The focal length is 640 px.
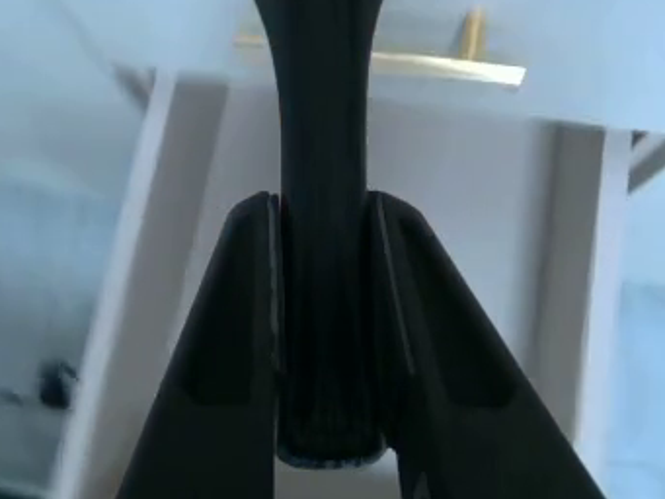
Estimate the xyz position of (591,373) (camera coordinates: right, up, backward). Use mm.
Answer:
(182, -87, -471)

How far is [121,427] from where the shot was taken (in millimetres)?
498

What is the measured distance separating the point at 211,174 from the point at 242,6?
300mm

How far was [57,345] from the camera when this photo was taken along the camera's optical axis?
950mm

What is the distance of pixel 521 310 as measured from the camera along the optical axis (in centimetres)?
61.7

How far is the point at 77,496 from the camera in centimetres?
43.9

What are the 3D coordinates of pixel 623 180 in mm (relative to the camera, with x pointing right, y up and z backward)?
(211, 51, -483)

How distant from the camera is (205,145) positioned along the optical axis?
57.7 centimetres

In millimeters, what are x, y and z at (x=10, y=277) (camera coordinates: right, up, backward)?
(-511, -45, -970)

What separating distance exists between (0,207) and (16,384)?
28.6 cm

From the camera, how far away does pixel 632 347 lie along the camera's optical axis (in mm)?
927

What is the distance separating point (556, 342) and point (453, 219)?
0.16 meters

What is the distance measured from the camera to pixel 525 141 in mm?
642

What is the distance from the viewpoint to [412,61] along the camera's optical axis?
34.2 cm

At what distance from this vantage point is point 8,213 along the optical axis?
98.7cm
